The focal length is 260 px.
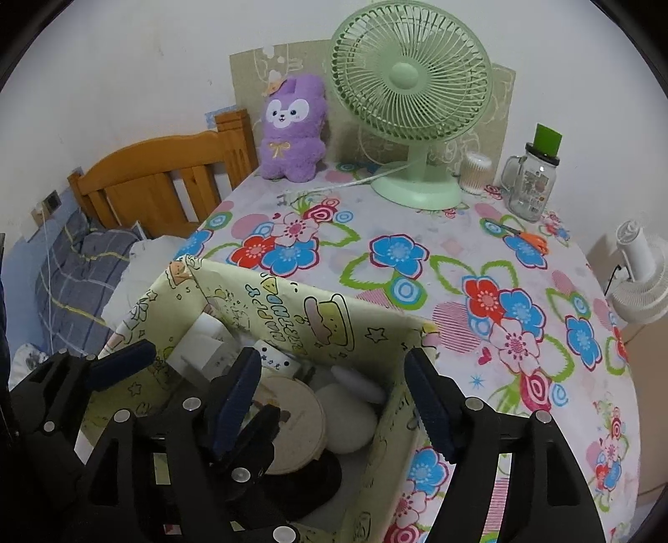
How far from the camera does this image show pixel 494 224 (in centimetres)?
35.9

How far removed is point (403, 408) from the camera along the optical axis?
0.368 ft

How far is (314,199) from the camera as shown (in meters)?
0.412

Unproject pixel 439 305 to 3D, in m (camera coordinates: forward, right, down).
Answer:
(0.258, 0.115, 0.021)

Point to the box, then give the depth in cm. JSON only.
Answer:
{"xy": [317, 322], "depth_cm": 16.2}

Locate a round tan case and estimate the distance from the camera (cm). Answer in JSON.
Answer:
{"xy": [292, 418], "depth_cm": 15.3}

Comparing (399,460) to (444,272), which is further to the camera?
(444,272)

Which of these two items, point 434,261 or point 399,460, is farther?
point 434,261

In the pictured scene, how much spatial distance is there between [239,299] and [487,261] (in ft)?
1.010

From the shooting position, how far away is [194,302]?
0.195m

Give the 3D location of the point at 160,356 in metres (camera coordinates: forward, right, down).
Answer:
(0.166, -0.136, 0.056)

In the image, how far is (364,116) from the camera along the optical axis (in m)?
0.292

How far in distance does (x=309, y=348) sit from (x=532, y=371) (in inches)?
8.91

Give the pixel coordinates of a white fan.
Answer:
[639, 272]

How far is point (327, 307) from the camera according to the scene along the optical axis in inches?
5.95

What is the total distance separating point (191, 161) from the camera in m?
0.530

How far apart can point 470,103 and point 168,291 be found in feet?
1.237

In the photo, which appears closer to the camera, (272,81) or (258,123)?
(272,81)

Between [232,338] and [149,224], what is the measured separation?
31.35 inches

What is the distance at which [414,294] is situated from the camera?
26.9cm
